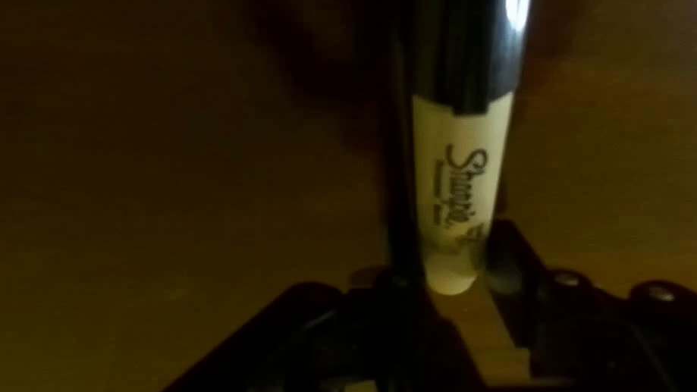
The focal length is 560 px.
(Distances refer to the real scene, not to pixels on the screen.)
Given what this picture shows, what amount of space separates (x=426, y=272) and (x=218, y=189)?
66 millimetres

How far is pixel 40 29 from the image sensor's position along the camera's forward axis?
4.37 inches

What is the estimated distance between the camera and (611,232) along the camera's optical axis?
0.587 ft

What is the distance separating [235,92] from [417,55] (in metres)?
0.043

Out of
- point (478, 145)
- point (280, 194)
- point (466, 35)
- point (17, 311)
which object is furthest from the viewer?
point (17, 311)

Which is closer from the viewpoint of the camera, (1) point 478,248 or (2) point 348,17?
(2) point 348,17

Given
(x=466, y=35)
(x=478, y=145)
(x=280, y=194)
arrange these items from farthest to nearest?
1. (x=280, y=194)
2. (x=478, y=145)
3. (x=466, y=35)

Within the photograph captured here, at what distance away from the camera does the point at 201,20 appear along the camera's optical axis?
0.111 m

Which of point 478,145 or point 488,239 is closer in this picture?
point 478,145

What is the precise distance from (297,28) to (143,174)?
0.200ft

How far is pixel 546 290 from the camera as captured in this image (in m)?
0.126

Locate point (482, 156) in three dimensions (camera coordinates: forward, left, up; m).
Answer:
(0.125, -0.030, 0.009)

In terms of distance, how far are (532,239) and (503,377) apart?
0.376 ft

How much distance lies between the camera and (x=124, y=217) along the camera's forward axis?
0.160m

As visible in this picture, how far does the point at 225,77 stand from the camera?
12.2cm

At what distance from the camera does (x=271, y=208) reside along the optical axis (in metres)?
0.159

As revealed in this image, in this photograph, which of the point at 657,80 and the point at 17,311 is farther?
the point at 17,311

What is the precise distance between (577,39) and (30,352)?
0.744 ft

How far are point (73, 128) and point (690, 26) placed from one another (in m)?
0.140

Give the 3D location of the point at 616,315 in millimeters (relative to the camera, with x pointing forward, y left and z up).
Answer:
(108, -52, -23)

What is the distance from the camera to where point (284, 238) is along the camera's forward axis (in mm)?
171

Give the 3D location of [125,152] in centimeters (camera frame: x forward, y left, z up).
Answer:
(13.9, 5.6, 1.1)

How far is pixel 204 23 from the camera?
11.1cm
